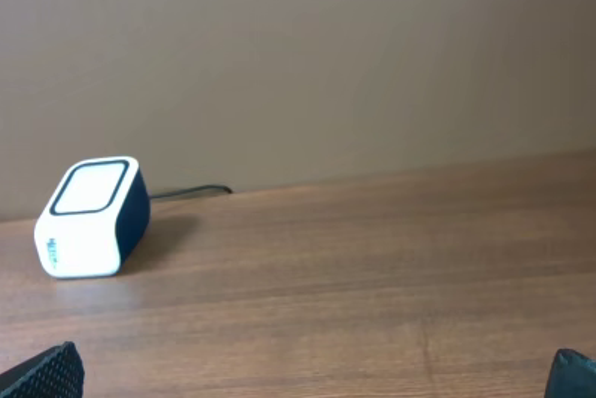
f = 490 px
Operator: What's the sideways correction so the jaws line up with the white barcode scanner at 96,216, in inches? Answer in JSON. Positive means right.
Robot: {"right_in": -8.7}
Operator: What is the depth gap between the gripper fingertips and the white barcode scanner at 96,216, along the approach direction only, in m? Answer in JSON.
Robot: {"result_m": 0.355}
